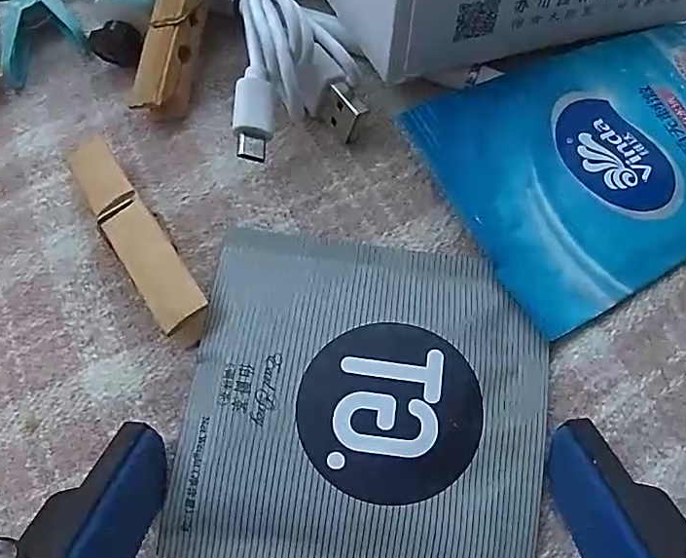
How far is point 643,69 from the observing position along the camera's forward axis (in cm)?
15.2

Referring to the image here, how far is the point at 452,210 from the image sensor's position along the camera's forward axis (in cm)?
14.1

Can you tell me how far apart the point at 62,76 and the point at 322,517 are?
0.487ft

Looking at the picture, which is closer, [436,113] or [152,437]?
[152,437]

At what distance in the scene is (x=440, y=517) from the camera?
107 millimetres

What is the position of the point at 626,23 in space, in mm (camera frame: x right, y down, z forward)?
(84, -76, 153)

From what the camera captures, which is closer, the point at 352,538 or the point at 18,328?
the point at 352,538

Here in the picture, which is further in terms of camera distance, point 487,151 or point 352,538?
point 487,151

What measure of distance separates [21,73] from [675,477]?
213mm

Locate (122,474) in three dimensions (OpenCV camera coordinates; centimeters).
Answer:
(-3.8, 3.3, 9.3)

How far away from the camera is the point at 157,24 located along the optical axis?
0.148 meters

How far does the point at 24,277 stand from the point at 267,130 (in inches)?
2.83

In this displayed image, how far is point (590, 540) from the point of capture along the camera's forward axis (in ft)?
0.292

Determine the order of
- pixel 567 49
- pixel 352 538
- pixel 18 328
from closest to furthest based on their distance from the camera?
pixel 352 538 < pixel 18 328 < pixel 567 49

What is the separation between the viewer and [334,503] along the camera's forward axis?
0.108 m

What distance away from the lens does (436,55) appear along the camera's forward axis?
0.139 metres

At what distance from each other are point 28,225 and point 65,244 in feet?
0.048

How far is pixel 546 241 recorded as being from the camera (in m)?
0.131

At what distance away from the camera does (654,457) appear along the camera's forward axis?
114 mm

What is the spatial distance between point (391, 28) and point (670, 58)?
0.306 ft

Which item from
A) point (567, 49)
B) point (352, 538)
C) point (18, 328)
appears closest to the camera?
point (352, 538)

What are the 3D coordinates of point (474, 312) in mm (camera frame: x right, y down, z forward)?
(28, 7, 125)

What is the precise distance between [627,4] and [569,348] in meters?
0.101
